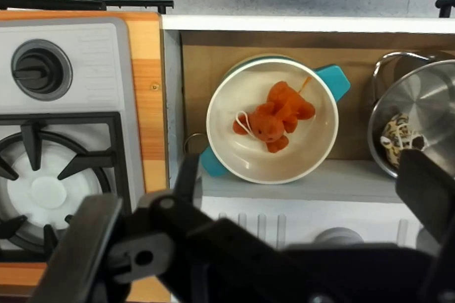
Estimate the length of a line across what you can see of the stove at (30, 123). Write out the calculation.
Real span ~ 21.6 cm
Edges: (27, 20), (34, 260)
Span in the image = sqrt((34 - 27)**2 + (260 - 20)**2) = 240 px
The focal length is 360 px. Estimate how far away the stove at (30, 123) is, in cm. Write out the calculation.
Depth = focal length * real span / span in the image = 360 * 21.6 / 240 = 32.4 cm
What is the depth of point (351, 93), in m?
0.393
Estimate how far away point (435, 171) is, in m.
0.133
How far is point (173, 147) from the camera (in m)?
0.355
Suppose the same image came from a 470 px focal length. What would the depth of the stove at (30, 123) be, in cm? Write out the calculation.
Depth = focal length * real span / span in the image = 470 * 21.6 / 240 = 42.3 cm
